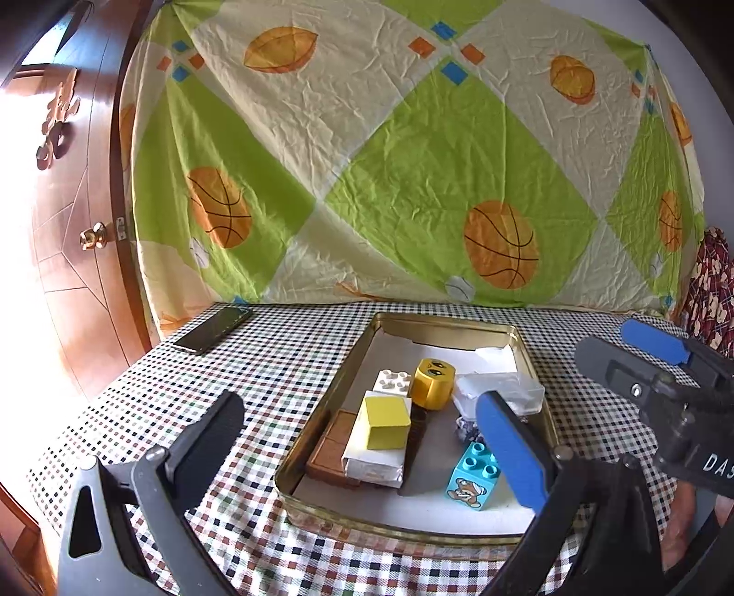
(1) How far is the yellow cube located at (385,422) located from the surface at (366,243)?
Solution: Around 14.3 inches
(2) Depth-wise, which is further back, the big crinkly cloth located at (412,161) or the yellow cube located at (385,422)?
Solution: The big crinkly cloth
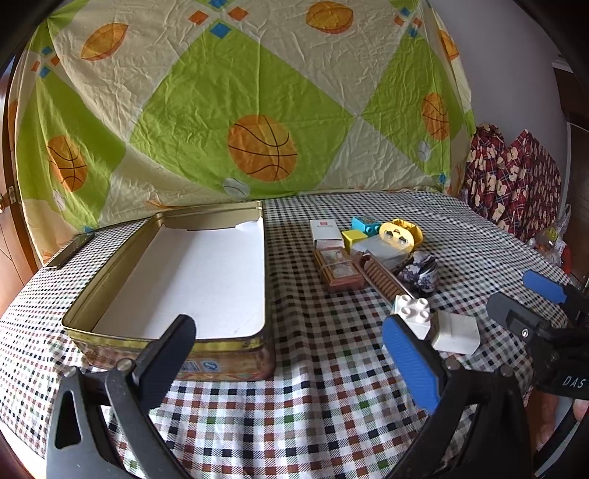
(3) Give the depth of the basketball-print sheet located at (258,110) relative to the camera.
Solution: Around 16.3 inches
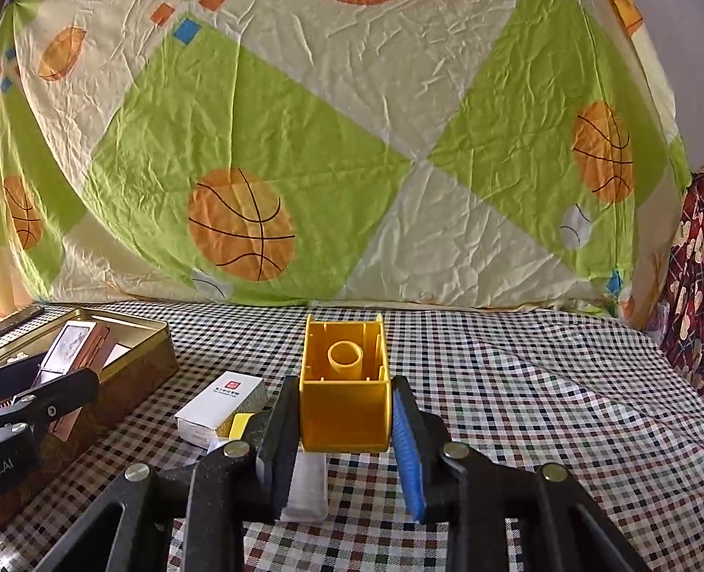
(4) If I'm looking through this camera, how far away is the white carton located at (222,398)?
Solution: Around 9.4 inches
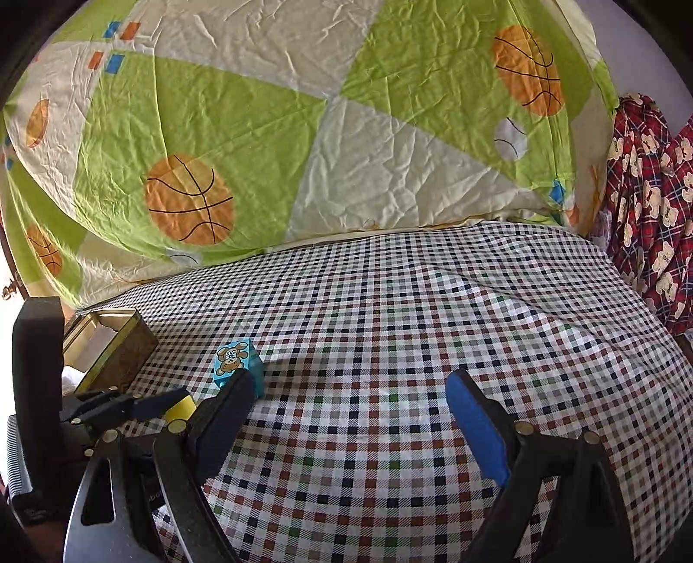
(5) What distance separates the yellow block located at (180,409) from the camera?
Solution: Around 6.5 inches
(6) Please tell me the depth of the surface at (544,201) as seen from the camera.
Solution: Around 12.7 inches
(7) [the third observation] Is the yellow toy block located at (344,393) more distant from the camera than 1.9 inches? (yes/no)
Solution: Yes
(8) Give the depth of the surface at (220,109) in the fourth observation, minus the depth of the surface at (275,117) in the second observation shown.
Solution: -7.0 inches
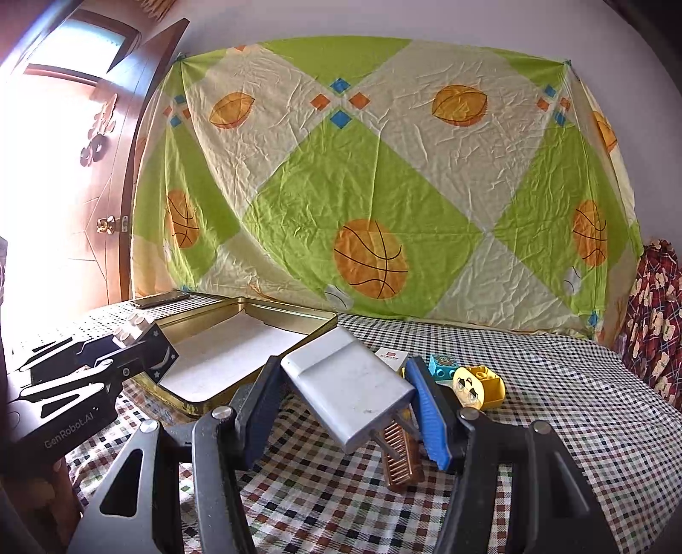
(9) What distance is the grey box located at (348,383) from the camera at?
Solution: Around 3.9 inches
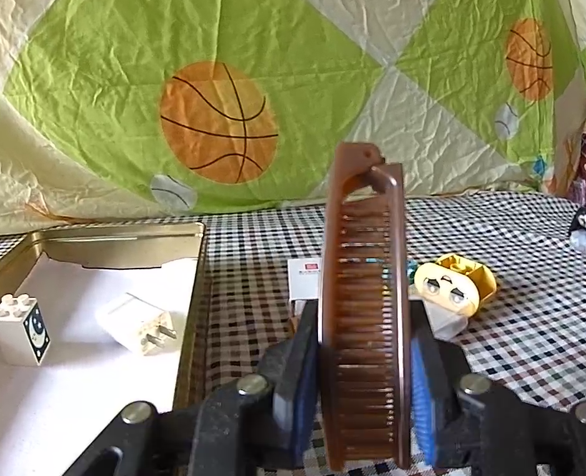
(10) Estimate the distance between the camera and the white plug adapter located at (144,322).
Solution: Around 9.7 inches
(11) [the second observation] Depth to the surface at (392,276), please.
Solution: Around 8.3 inches
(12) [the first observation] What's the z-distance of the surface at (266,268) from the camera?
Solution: Around 19.5 inches
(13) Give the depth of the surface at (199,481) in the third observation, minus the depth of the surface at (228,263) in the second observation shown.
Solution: -9.0 inches
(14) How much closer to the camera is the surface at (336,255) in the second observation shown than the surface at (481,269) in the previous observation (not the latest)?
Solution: 8.3 inches
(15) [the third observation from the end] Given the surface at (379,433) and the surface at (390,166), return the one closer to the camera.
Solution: The surface at (379,433)
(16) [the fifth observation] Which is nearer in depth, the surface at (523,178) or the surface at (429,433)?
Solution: The surface at (429,433)
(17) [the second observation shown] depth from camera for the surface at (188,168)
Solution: Around 17.8 inches
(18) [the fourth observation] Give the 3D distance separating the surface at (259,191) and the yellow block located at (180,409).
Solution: Around 11.2 inches
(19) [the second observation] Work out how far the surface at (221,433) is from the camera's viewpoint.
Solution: Around 4.3 inches
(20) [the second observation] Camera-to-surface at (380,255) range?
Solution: Around 10.1 inches
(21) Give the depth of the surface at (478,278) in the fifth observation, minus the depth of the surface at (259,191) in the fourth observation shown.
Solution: 6.4 inches
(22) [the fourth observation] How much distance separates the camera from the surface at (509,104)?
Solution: Around 9.9 inches
